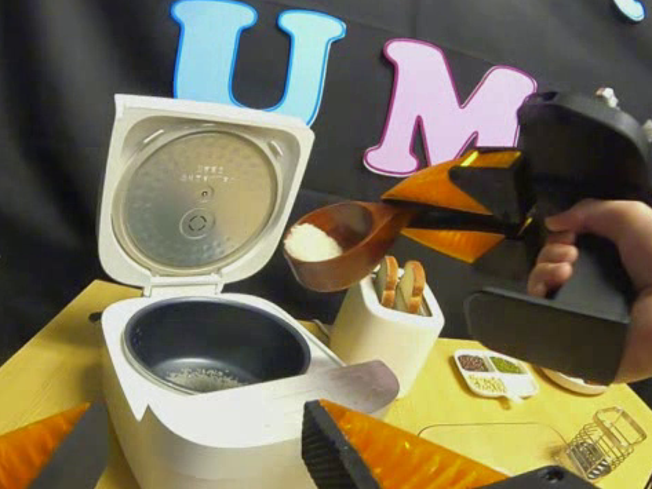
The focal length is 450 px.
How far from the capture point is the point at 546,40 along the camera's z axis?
815 millimetres

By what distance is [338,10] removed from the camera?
74.8 cm

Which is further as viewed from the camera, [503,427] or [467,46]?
[467,46]

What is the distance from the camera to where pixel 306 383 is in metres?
0.354

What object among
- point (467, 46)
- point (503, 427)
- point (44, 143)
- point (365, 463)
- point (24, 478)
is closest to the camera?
point (24, 478)

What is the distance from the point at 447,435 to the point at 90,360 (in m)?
0.530

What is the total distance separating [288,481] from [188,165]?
0.363 m

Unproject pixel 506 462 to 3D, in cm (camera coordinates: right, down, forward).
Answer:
(28.8, 34.9, 52.9)

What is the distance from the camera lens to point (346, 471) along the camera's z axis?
4.21 inches

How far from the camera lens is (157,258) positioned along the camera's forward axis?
478mm

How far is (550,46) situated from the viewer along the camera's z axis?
81.9 cm

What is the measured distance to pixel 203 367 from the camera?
0.538 m

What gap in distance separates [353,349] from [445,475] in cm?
53.3

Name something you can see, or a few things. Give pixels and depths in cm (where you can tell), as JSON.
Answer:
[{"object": "chopstick holder", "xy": [389, 327], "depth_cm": 59.9}, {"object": "dark inner pot", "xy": [217, 346], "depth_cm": 54.6}, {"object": "wooden spoon", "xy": [342, 229]}]

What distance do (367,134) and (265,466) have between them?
2.283 ft

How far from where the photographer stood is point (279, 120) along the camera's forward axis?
46.6 cm

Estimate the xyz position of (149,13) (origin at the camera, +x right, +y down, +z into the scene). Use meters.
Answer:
(-0.304, -0.499, 0.675)

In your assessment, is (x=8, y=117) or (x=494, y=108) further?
(x=494, y=108)
